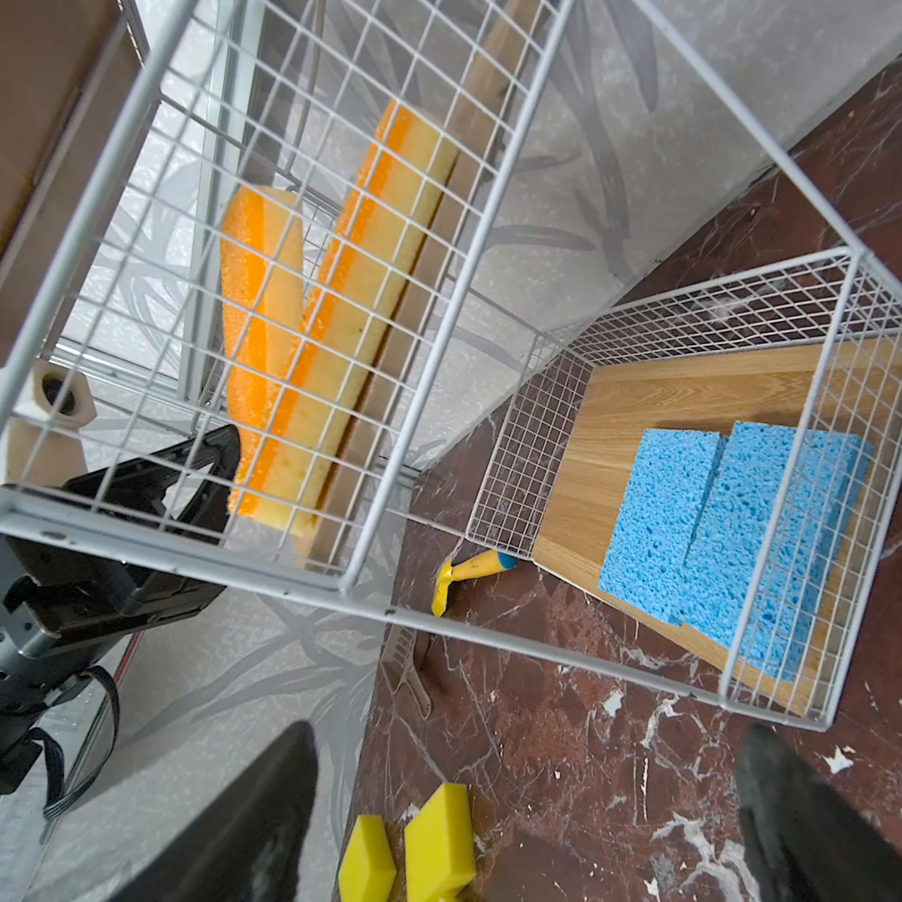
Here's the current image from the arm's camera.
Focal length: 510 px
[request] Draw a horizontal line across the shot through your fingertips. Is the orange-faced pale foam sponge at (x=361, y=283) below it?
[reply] No.
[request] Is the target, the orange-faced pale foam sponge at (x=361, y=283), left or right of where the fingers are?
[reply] Left.
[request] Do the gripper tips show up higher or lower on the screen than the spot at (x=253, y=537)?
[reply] Lower.
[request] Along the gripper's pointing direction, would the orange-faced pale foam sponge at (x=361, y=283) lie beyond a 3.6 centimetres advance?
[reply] Yes.
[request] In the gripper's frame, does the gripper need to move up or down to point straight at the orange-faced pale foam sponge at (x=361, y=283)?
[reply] Up.
